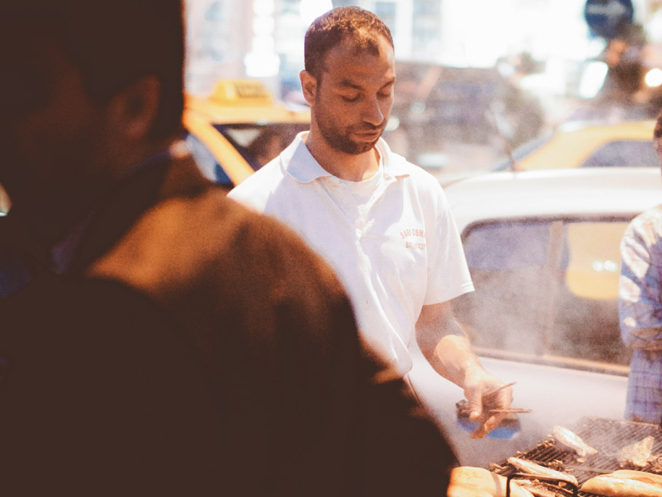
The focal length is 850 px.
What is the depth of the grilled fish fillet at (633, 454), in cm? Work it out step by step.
Edge pixels: (617, 459), (654, 442)
Actual size: about 10.7 cm
Size in pixels = sqrt((654 - 617)^2 + (459 - 442)^2) = 41 px
Distance from the camera = focal length * actual size / size in pixels = 850 * 10.7 / 41 = 221.8 cm
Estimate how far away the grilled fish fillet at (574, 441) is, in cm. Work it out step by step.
Edge pixels: (553, 426), (595, 454)
Actual size: about 13.6 cm
Size in pixels = sqrt((595 - 553)^2 + (454 - 426)^2) = 50 px
Distance from the camera = focal length * actual size / size in pixels = 850 * 13.6 / 50 = 231.2 cm
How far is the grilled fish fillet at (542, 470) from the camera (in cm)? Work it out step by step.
Edge pixels: (507, 462), (578, 482)
Actual size: about 18.0 cm
Size in pixels = sqrt((578 - 507)^2 + (482 - 462)^2) = 74 px
Distance from the camera = focal length * actual size / size in pixels = 850 * 18.0 / 74 = 206.8 cm
